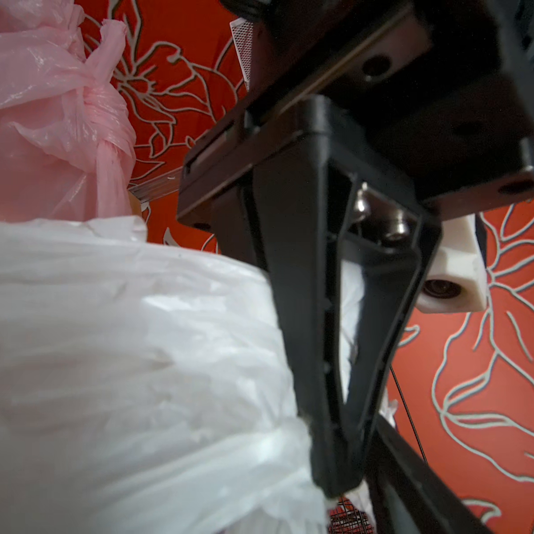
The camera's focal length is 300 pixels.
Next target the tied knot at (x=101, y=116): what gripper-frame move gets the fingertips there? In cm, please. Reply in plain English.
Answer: 13.9cm to the left, 7.6cm up and 22.1cm forward in the gripper frame.
